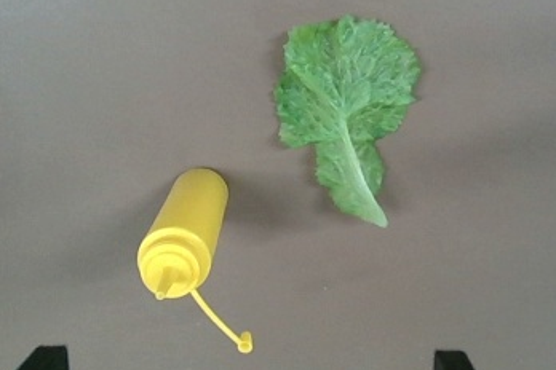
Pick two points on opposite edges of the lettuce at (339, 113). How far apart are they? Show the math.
Real size: about 14.3 cm
Endpoints: (323, 187), (361, 19)
Size in pixels = sqrt((361 - 323)^2 + (187 - 19)^2) = 172 px
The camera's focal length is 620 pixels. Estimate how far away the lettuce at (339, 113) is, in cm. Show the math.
Depth = focal length * real size / size in pixels = 620 * 14.3 / 172 = 51.5 cm
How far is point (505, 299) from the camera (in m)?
0.570
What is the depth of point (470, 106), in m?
0.520
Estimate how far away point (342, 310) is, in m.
0.570
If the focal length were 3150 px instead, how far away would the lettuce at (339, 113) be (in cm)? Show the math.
Depth = focal length * real size / size in pixels = 3150 * 14.3 / 172 = 261.9 cm
